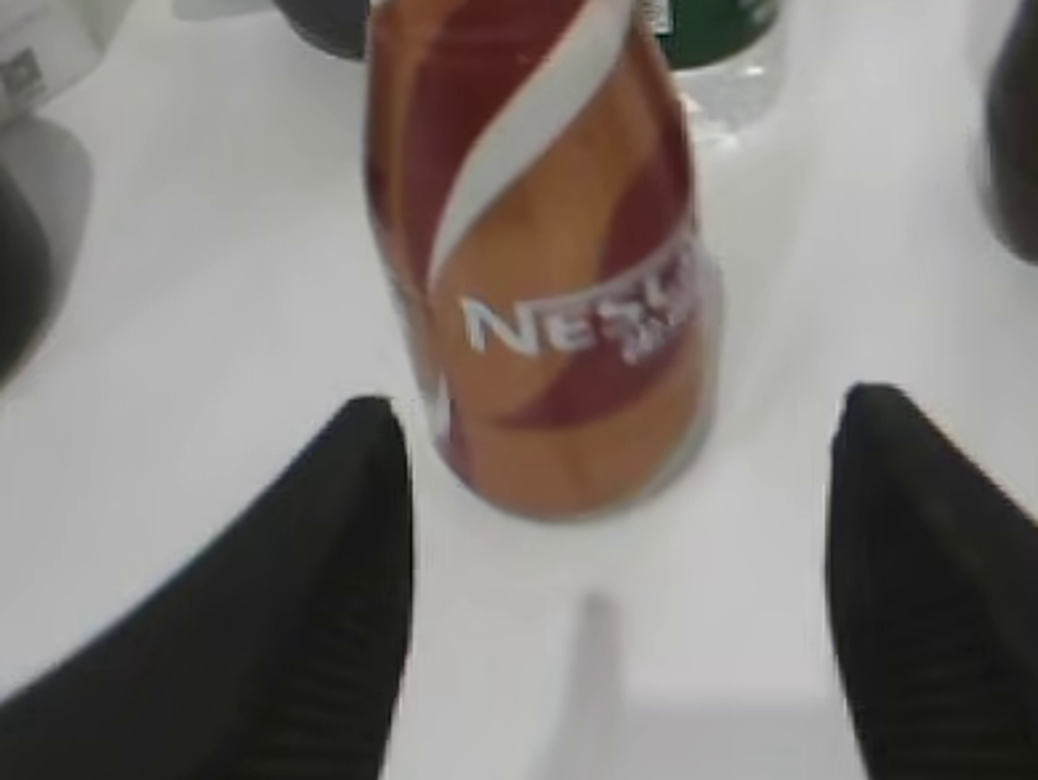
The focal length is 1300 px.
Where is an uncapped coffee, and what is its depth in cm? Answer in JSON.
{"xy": [541, 166], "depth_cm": 19.2}
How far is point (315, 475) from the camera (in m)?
0.109
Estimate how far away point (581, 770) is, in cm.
20.7
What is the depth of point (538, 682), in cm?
21.8
